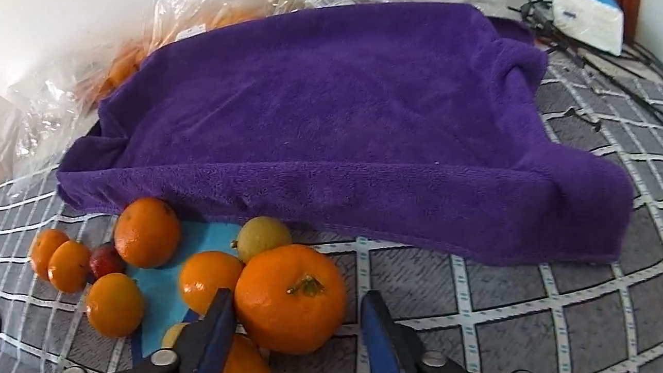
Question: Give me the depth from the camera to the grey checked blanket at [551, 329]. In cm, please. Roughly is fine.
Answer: About 9 cm

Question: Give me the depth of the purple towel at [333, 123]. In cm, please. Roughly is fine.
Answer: About 19 cm

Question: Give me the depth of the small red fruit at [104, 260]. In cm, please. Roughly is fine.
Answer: About 16 cm

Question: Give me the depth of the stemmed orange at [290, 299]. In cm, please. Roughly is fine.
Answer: About 10 cm

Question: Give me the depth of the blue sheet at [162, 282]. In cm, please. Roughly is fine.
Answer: About 16 cm

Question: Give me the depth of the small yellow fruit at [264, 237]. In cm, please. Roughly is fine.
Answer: About 13 cm

